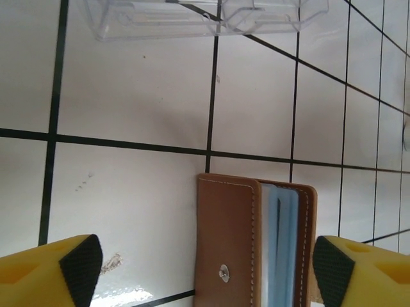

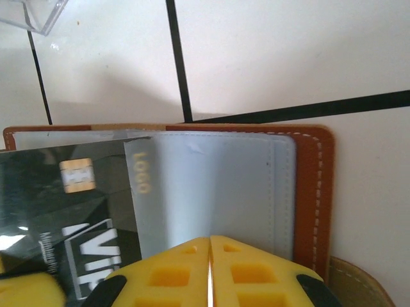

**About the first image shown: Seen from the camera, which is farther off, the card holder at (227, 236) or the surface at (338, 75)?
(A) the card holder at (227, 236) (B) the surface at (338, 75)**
(B)

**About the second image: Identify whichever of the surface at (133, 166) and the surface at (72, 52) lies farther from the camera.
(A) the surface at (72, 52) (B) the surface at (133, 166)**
(A)

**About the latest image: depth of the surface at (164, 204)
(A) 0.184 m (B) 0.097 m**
(B)

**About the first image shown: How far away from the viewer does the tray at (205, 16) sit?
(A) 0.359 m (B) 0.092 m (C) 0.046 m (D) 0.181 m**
(D)

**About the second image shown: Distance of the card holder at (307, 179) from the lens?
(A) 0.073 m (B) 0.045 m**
(A)

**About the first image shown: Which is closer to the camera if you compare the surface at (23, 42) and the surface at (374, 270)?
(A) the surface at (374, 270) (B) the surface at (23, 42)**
(A)

